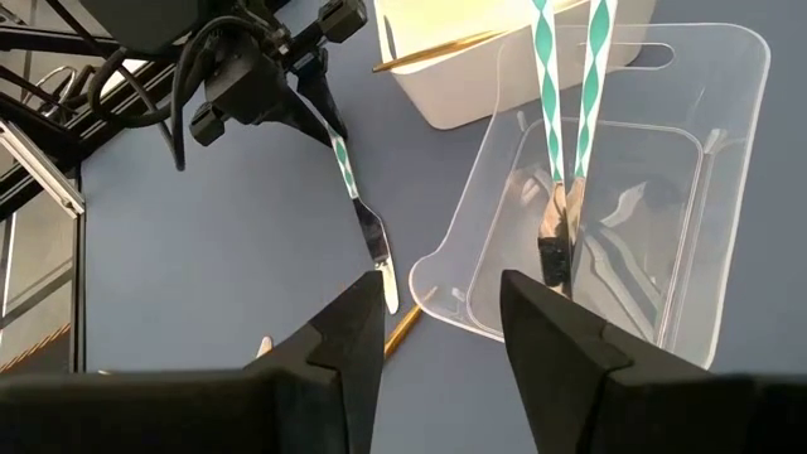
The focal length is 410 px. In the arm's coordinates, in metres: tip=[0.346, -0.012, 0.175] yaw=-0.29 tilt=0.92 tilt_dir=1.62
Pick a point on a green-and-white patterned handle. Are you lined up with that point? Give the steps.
Green-and-white patterned handle: at (343, 159)
Going straight down, the gripper lands at: (535, 379)
Error right in the picture ≈ -0.143 m
Error up in the picture ≈ 0.200 m
Picture right, in the arm's axes = (cos(yaw), sin(yaw)) = (cos(-0.29), sin(-0.29)) = (0.958, -0.286)
Picture up, in the arm's axes = (-sin(yaw), cos(yaw)) = (0.286, 0.958)
Move = error right × picture right + error up × picture up = -0.143 × (0.958, -0.286) + 0.200 × (0.286, 0.958) = (-0.080, 0.232) m
Target = tip + move = (0.346, -0.012) + (-0.080, 0.232) = (0.266, 0.220) m
Length of the move = √((-0.080)² + 0.232²) = 0.245 m
Lined up (within 0.02 m)? 0.245 ≥ 0.02, so no
